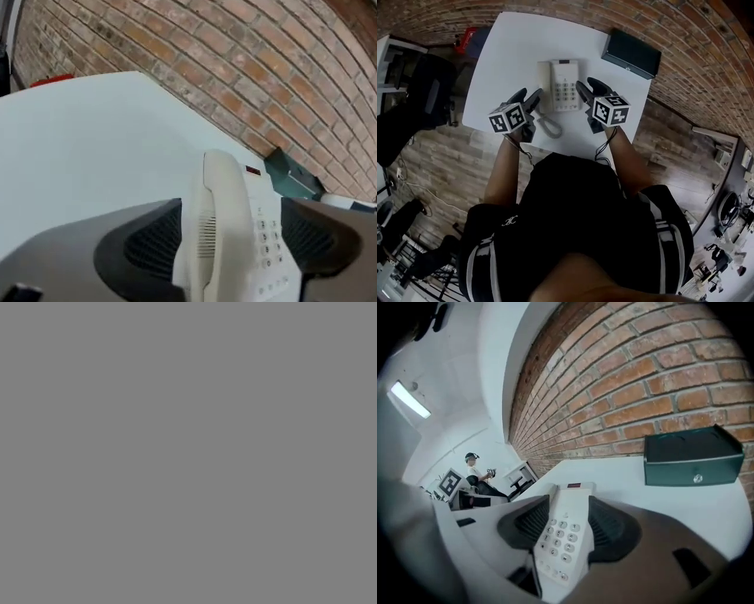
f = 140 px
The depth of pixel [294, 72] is 30.3 centimeters.
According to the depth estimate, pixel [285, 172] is 33.9 centimeters from the camera.
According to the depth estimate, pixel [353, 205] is 9.9 centimeters from the camera.
